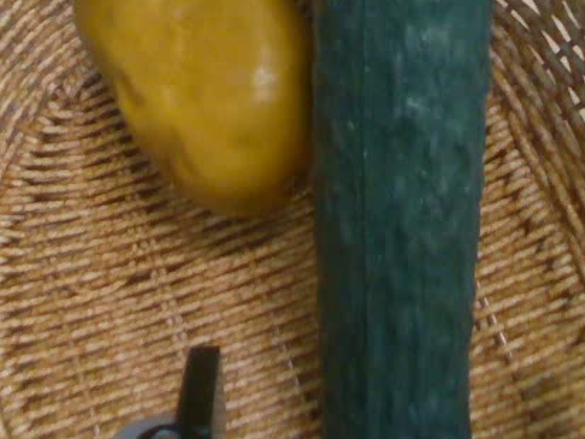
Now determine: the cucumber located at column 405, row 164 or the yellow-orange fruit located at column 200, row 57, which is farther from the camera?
The yellow-orange fruit.
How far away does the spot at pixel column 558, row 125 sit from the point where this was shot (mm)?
232 millimeters.
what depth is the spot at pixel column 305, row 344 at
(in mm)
245 millimeters.
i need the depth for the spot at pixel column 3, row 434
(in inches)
9.9 inches.
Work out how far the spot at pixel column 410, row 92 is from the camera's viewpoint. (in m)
0.180 meters.
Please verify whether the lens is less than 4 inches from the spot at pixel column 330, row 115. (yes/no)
No.
